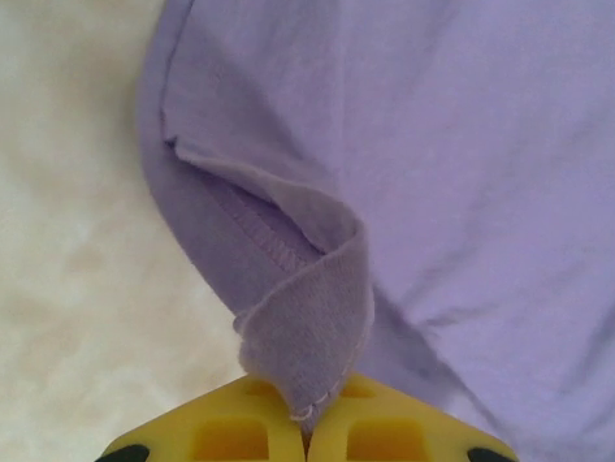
The camera is separated from point (264, 143) by 0.216 metres.
Point (451, 335) is at a depth of 0.267 metres.
Point (464, 191) and point (8, 94) differ in depth, and the closer of them is point (8, 94).
Point (187, 289) appears at a camera distance of 0.210 metres.
